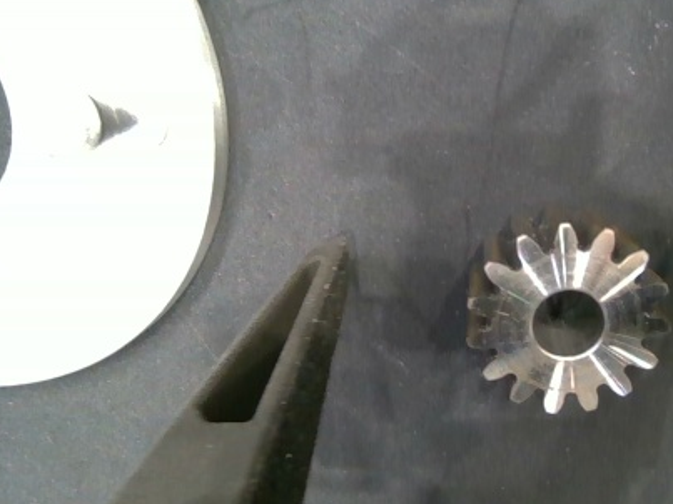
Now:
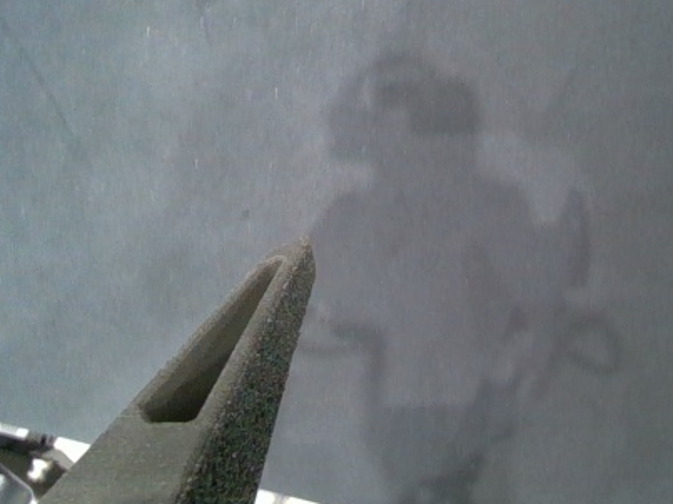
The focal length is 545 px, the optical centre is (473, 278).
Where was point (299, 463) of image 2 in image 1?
out of view
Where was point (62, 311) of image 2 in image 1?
out of view
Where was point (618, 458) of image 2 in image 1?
out of view
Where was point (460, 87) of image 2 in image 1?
out of view
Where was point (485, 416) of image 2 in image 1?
out of view
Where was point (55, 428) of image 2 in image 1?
out of view
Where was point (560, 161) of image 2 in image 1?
out of view
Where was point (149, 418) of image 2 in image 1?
on the gripper
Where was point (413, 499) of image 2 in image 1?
out of view
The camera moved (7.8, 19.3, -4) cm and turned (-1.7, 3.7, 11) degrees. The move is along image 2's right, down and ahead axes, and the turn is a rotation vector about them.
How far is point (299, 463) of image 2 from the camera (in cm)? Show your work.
Match in image 1: out of view, so can't triangulate
Depth: about 27.7 cm
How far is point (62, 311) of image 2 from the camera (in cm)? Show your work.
Match in image 1: out of view, so can't triangulate
Depth: about 23.8 cm
